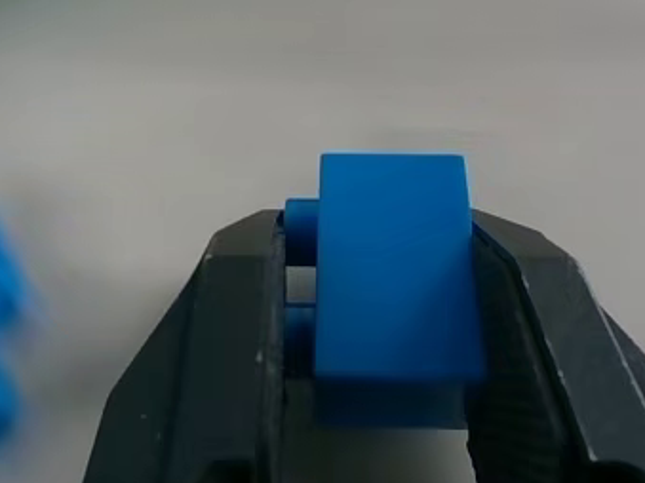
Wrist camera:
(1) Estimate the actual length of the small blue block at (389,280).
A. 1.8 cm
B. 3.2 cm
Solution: B
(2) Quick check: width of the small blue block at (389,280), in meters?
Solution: 0.017 m.
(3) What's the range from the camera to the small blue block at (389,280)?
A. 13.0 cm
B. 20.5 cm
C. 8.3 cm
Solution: C
